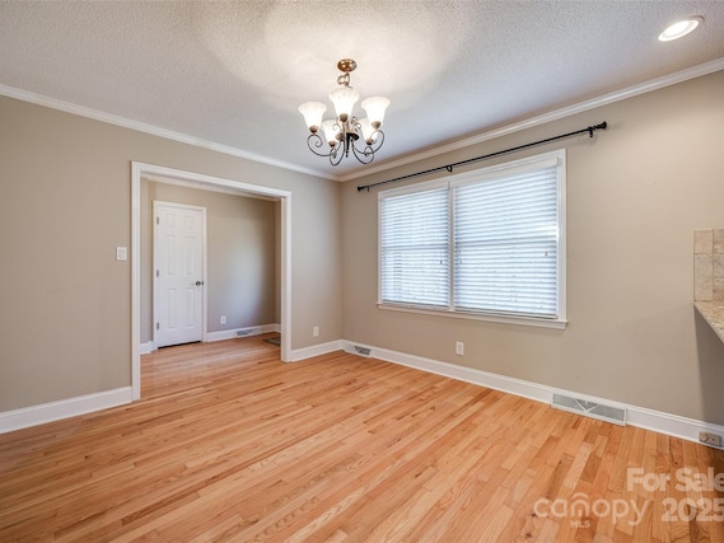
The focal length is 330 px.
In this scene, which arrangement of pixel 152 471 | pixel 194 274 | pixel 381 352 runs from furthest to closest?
1. pixel 194 274
2. pixel 381 352
3. pixel 152 471

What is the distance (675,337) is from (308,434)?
2666mm

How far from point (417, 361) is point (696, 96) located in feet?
10.4

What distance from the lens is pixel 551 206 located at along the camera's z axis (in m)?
2.87

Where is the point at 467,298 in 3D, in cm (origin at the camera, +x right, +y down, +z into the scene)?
(110, 28, 345)

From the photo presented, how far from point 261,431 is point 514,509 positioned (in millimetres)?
1665

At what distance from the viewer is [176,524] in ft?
4.92

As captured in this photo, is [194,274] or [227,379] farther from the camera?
[194,274]

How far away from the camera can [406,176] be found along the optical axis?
12.8 ft

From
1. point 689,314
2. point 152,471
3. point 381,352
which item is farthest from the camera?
point 381,352

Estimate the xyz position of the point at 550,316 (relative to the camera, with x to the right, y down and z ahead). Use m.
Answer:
(1.63, 0.39, 2.89)

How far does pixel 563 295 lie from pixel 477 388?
1176 mm

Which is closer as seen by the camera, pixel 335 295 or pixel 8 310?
pixel 8 310

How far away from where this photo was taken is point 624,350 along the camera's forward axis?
2547mm

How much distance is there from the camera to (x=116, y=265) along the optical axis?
2801 millimetres

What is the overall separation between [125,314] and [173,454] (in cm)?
144

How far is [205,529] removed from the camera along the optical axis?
1.47m

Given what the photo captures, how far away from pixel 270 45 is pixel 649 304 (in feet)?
10.2

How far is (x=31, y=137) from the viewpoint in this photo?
2.40 m

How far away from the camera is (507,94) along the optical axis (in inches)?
99.2

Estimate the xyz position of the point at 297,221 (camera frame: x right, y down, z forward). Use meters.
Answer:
(-0.86, -0.65, 4.22)

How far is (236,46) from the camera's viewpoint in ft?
6.23

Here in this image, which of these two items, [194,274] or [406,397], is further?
[194,274]
